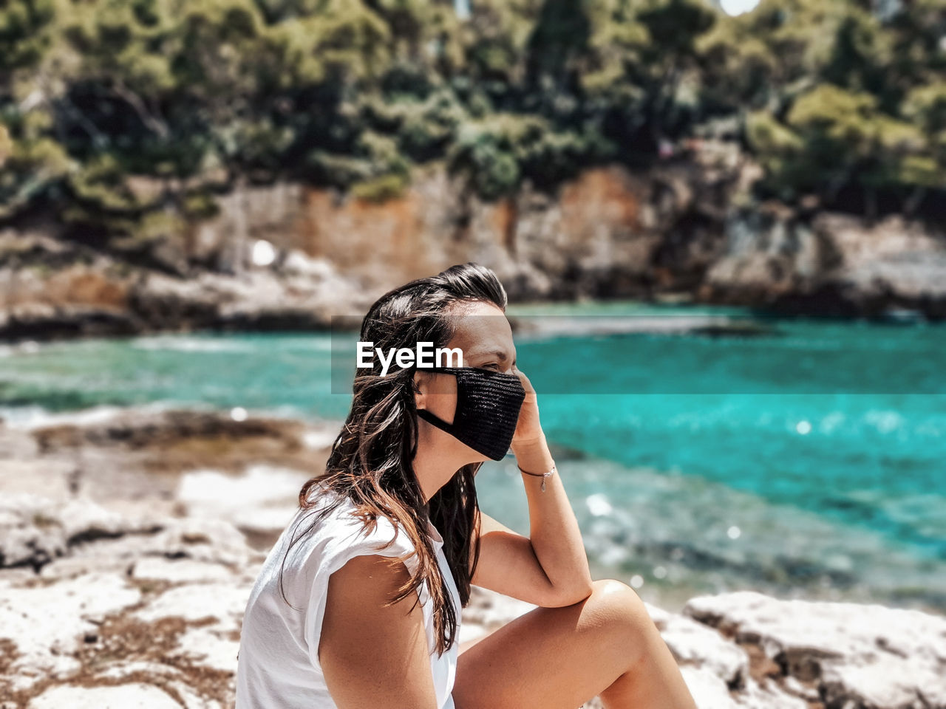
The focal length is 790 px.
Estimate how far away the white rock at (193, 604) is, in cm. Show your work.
Endpoints: (139, 610), (246, 606)
Real span ≈ 29.1 cm
Span in the image = √((246 - 139)² + (610 - 606)²) = 107 px
Distance = focal length · real span / span in the image = 790 · 29.1 / 107 = 214.9 cm
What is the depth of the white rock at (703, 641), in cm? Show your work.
Endpoints: (649, 613), (748, 660)
Real span ≈ 28.3 cm
Span in the image = √((748 - 649)² + (660 - 613)²) = 110 px
Distance = focal length · real span / span in the image = 790 · 28.3 / 110 = 203.2 cm
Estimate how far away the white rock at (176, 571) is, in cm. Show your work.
Endpoints: (131, 568), (233, 572)
Real span ≈ 32.3 cm
Span in the image = √((233 - 131)² + (572 - 568)²) = 102 px
Distance = focal length · real span / span in the image = 790 · 32.3 / 102 = 250.2 cm
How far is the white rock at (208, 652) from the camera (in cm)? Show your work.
Endpoints: (178, 640), (239, 650)
Real span ≈ 14.6 cm
Span in the image = √((239 - 178)² + (650 - 640)²) = 62 px
Distance = focal length · real span / span in the image = 790 · 14.6 / 62 = 186.0 cm
